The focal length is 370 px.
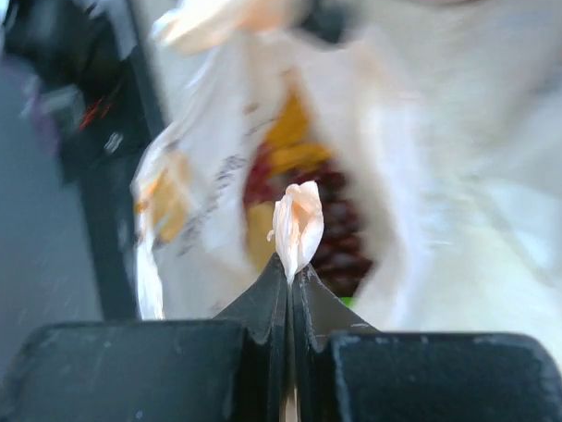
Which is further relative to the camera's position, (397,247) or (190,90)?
(190,90)

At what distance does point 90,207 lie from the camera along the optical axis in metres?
0.453

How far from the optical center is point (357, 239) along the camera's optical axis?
398 millimetres

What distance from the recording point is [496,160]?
1.148ft

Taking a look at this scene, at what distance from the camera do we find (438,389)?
2.9 cm

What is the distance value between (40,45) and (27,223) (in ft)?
0.746

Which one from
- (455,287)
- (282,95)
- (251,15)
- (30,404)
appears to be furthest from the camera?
(282,95)

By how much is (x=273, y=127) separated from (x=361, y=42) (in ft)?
0.495

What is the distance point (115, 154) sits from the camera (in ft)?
1.500

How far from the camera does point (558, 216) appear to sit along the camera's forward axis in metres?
0.322

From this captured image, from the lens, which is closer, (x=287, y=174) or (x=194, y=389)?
(x=194, y=389)

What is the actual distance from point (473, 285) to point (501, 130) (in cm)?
17.9

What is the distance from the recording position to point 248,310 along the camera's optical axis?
85 mm

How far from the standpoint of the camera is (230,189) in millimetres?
427

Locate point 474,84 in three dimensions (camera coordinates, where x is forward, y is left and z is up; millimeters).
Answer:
(413, -225, 147)

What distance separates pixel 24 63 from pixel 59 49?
40 millimetres

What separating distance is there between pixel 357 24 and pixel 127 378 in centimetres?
48.9

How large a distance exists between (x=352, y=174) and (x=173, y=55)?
0.277m

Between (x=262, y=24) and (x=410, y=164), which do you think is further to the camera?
(x=410, y=164)

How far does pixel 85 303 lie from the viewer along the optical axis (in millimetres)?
436

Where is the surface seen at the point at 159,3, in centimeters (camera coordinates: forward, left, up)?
(48.5, 16.1, 27.5)

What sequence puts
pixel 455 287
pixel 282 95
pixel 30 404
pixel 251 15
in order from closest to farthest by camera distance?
1. pixel 30 404
2. pixel 251 15
3. pixel 455 287
4. pixel 282 95

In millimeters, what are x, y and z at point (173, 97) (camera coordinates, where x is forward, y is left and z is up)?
(465, 136, 143)
